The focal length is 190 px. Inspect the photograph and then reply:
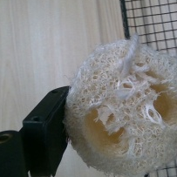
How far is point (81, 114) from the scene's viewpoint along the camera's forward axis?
0.072 m

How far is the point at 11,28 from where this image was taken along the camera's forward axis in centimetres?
29.4

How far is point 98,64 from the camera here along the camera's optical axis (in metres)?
0.067

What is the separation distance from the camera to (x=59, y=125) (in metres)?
0.078

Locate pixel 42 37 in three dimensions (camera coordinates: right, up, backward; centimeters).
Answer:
(-6.6, 7.4, -28.4)

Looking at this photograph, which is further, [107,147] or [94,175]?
[94,175]

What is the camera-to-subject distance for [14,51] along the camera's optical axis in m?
0.290

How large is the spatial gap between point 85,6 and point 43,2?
6.2 centimetres

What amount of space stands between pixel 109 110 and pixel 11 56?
256 millimetres

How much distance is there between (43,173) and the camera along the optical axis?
7.2 centimetres

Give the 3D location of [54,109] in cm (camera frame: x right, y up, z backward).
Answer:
(-1.3, -0.8, -7.5)

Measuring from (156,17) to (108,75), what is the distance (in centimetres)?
22.9

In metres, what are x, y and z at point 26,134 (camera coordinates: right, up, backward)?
(-0.021, -0.016, -0.068)

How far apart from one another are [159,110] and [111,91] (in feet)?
0.068

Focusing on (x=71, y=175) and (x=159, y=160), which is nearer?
(x=159, y=160)

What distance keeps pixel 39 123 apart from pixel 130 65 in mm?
36

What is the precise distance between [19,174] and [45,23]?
0.266m

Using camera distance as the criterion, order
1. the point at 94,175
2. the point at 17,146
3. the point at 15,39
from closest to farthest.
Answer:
the point at 17,146 < the point at 94,175 < the point at 15,39

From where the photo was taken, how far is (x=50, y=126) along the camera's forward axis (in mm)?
69

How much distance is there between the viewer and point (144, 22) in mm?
258

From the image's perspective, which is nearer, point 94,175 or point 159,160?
point 159,160

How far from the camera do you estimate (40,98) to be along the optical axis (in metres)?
0.277

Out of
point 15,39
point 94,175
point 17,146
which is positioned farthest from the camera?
point 15,39
